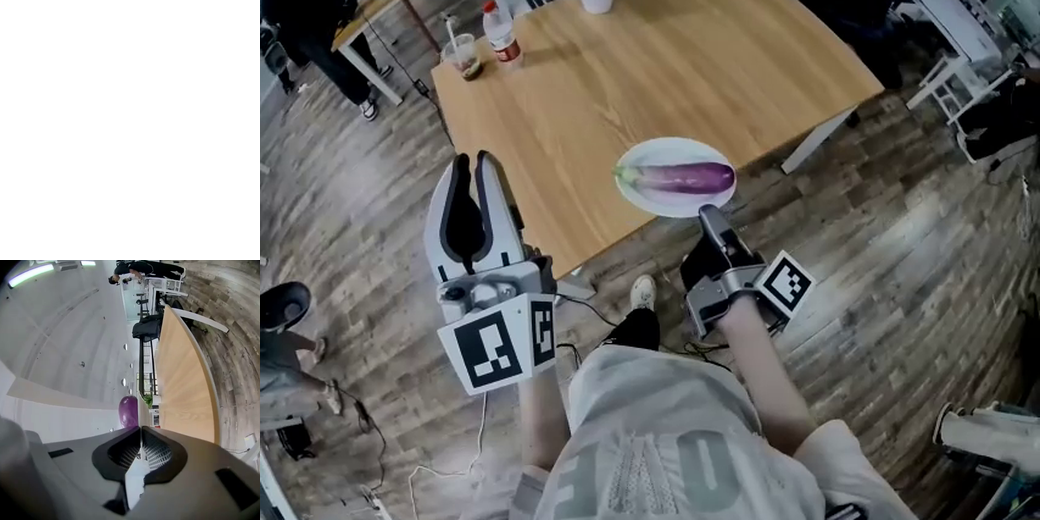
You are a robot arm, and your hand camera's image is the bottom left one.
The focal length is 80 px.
Is it the case that the point at (147,329) lies farther from the camera than the point at (210,368)?
1. Yes
2. No
1.
From where the camera stands, is the point at (138,327) or the point at (103,432) closer?
1. the point at (103,432)
2. the point at (138,327)
2.
Where along the depth axis is the point at (143,337), counting from the camera?
1. 1.3 meters
2. 0.9 meters
1.
Has the point at (108,430) got more than 10 meters of space between it and the camera?
1. No
2. Yes
1.
How far would I have to move to get from the point at (147,329) to the point at (108,430) in a straight line?
1. 3.3 meters
2. 6.2 meters
3. 1.8 meters
2.
What is the depth value of the point at (158,333)?
1. 1.1 meters
2. 1.6 meters
3. 0.8 meters
1.
